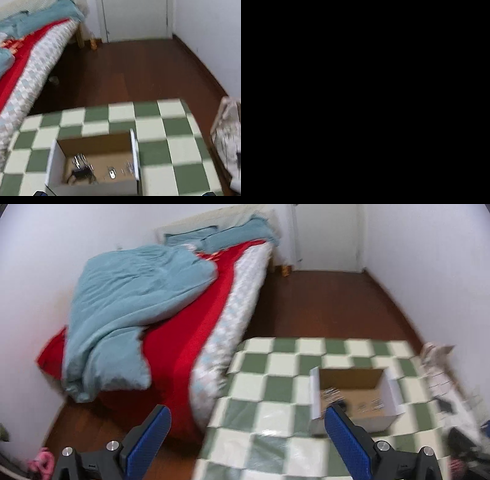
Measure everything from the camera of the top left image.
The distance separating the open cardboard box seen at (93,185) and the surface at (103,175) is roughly 8.0 cm.
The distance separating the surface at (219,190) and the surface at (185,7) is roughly 192.6 cm.
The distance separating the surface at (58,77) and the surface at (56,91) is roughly 25.5 cm.
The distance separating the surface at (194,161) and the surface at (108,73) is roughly 134.2 cm.
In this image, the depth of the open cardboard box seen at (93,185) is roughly 29.5 cm.
